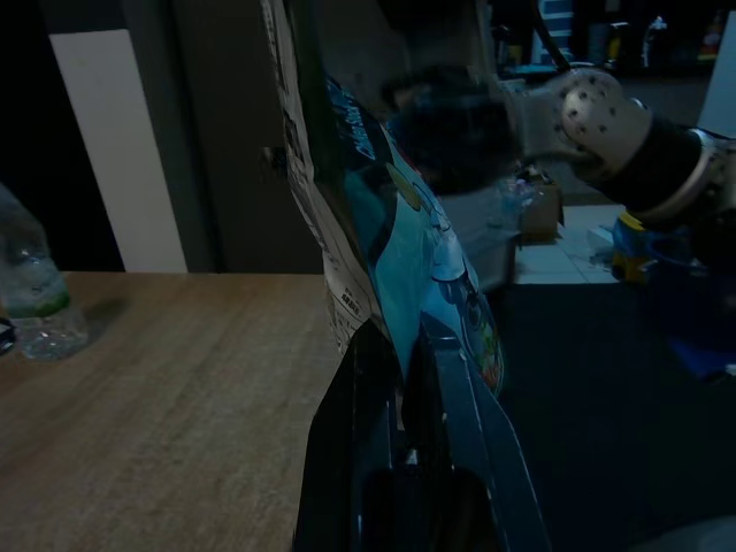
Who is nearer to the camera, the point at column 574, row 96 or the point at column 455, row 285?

point at column 455, row 285

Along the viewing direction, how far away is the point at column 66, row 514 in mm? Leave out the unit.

307

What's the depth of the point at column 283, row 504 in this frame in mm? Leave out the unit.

304

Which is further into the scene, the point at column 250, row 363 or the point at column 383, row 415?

point at column 250, row 363

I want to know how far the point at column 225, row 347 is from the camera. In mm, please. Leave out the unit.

480

